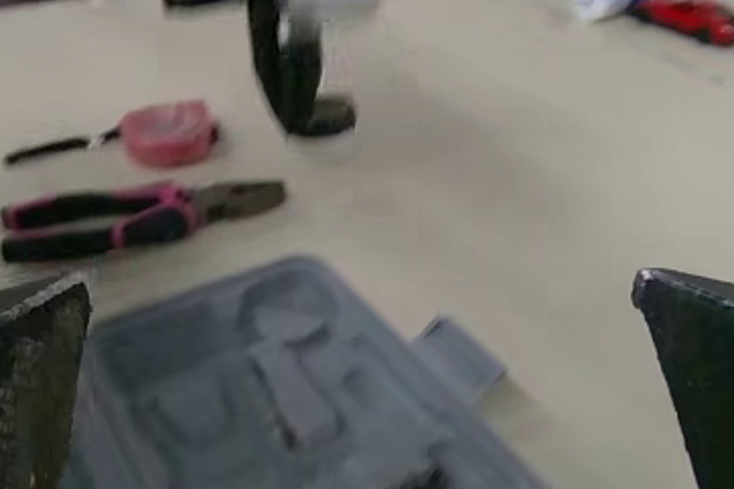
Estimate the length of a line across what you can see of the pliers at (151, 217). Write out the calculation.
Physical size ≈ 14.9 cm
Edges: (8, 234), (282, 202)
Apparent size = √((282 - 8)² + (234 - 202)²) = 276 px
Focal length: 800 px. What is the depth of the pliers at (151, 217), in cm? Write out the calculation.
Distance = focal length × physical size / apparent size = 800 × 14.9 / 276 = 43.2 cm
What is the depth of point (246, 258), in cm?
40.7
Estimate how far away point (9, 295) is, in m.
0.087
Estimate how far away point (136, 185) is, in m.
0.469
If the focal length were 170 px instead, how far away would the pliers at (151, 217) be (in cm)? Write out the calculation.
Distance = focal length × physical size / apparent size = 170 × 14.9 / 276 = 9.2 cm
